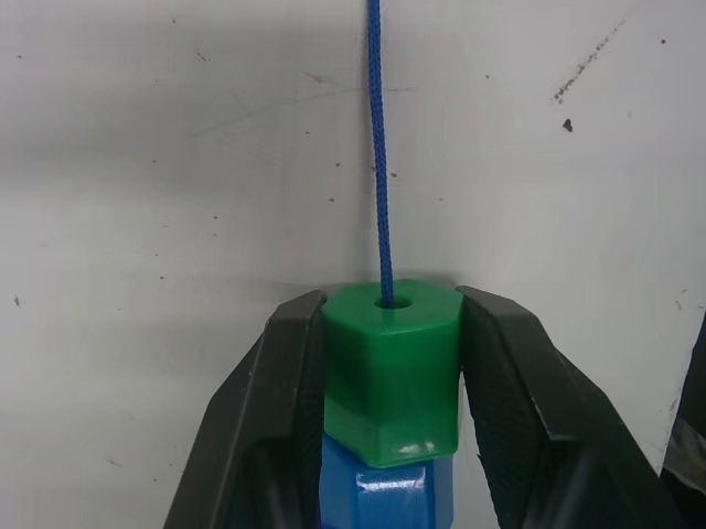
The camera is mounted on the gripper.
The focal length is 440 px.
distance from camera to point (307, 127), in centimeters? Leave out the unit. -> 9.7
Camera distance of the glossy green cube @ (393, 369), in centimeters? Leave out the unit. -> 8.1
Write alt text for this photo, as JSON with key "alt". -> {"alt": "A black gripper holds a green block threaded on a blue cord, with a blue block below it, over a scuffed white surface."}
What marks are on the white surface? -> Dark specks and scuffs
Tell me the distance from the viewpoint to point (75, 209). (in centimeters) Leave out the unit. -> 10.1
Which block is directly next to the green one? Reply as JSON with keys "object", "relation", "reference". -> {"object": "blue block", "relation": "next to", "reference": "green block"}
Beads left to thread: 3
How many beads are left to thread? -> 3 beads
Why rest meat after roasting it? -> Resting lets the juices settle back into the meat so it stays moist when cut.
